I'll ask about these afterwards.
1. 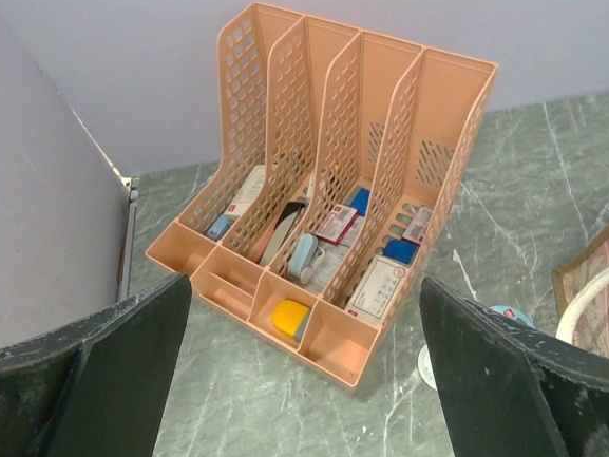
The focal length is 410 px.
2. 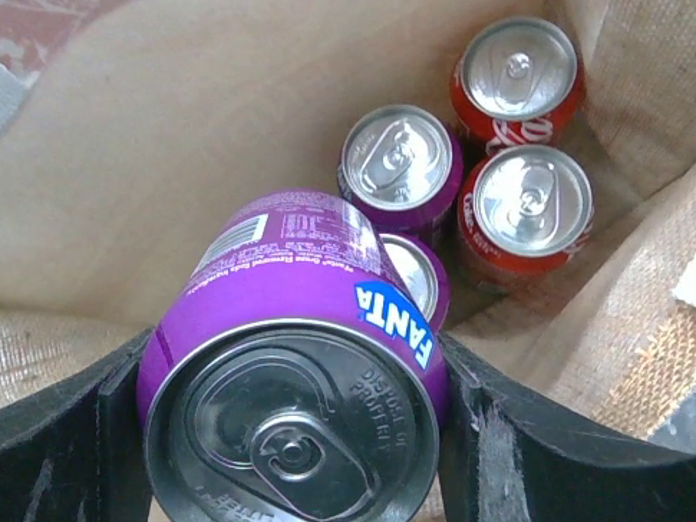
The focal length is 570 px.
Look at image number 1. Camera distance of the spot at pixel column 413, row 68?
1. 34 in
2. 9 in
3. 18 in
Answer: 3. 18 in
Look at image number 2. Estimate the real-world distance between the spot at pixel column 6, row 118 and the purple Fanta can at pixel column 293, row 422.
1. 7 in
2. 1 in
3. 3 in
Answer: 1. 7 in
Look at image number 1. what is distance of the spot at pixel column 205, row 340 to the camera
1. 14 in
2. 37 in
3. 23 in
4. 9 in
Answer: 3. 23 in
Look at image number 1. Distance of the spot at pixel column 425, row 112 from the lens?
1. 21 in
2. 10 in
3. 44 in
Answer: 1. 21 in
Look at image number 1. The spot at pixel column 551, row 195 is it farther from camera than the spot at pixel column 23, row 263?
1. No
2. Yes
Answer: 2. Yes
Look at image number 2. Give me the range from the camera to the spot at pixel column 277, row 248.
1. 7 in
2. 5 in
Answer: 2. 5 in
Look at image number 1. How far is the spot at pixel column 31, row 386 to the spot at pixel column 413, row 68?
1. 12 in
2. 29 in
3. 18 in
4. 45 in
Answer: 3. 18 in
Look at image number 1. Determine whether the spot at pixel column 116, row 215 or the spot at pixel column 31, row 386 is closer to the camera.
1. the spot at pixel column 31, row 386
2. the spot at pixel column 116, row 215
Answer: 1. the spot at pixel column 31, row 386
